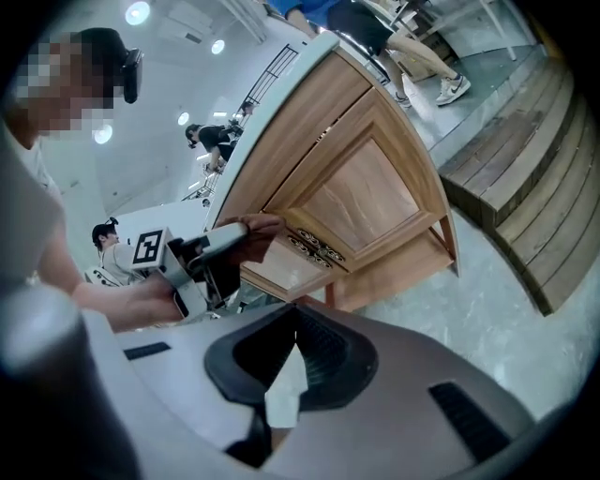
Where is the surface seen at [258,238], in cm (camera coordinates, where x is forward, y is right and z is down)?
(22.3, -6.5, 0.2)

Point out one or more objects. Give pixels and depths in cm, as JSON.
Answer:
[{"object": "cloth", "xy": [255, 246], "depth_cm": 22.6}]

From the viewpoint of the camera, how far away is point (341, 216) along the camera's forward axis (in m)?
0.256

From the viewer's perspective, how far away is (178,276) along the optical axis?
150 mm

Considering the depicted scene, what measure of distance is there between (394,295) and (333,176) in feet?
1.986

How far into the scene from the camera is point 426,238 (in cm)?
42.5

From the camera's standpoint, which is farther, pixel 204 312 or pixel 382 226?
pixel 382 226

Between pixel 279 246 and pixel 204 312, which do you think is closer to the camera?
pixel 204 312

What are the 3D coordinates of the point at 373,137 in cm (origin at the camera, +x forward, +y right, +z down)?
(16.0, 10.6, -14.1)

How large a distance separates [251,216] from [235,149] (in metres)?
0.109

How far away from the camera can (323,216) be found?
0.261m

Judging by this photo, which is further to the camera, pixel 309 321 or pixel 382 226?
pixel 382 226

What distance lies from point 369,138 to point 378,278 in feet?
1.712

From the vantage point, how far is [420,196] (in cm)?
20.0

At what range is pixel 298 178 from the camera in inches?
8.41

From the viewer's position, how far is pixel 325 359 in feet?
0.225

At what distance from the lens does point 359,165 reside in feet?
0.633
